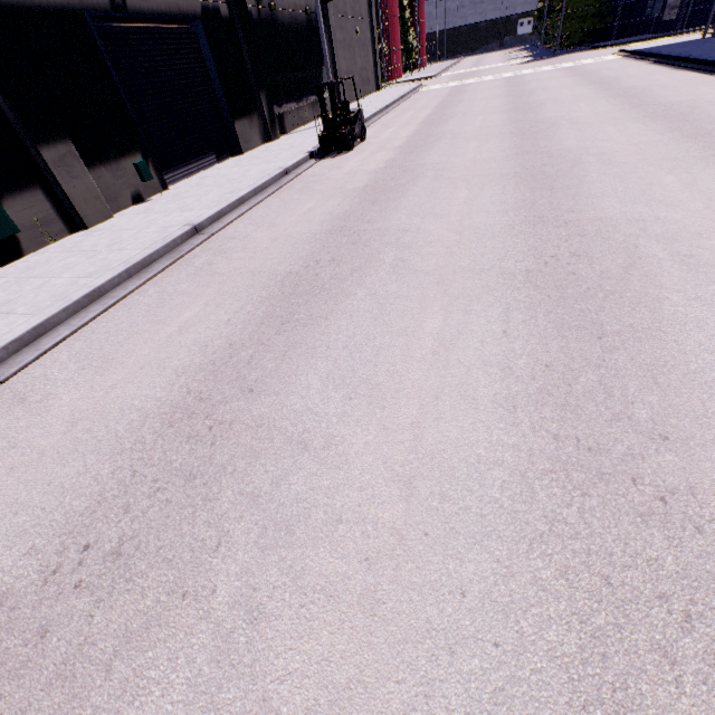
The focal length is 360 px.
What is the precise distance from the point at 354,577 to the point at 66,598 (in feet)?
6.81

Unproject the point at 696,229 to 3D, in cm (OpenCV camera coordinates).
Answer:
(489, -184, 516)

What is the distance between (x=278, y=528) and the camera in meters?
2.69

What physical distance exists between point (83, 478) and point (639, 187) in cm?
957

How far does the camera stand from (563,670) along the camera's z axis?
1.87m

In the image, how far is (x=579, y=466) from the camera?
2.70 meters

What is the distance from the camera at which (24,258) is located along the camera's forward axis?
8453 mm

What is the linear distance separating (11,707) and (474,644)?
8.97 feet

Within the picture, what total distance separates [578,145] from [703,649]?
11.2 m

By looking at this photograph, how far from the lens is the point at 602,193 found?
22.0ft

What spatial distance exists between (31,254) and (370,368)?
9662 millimetres

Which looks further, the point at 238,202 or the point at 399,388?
the point at 238,202

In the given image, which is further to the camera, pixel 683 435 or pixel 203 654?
pixel 683 435

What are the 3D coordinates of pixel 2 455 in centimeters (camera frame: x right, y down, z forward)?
(-375, 103, 378)

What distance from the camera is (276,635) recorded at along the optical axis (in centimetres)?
218

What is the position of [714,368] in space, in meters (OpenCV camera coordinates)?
(3.21, 0.10, 3.21)

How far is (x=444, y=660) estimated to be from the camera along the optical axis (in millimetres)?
1970

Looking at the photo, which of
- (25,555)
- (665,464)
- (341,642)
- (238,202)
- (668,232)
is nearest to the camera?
(341,642)

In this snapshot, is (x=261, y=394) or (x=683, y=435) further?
(x=261, y=394)

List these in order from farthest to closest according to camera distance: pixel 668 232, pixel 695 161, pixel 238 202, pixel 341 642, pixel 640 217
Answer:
pixel 238 202, pixel 695 161, pixel 640 217, pixel 668 232, pixel 341 642

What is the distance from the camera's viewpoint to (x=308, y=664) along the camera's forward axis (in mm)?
2049

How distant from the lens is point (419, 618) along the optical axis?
213 centimetres

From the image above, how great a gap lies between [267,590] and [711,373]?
407 centimetres
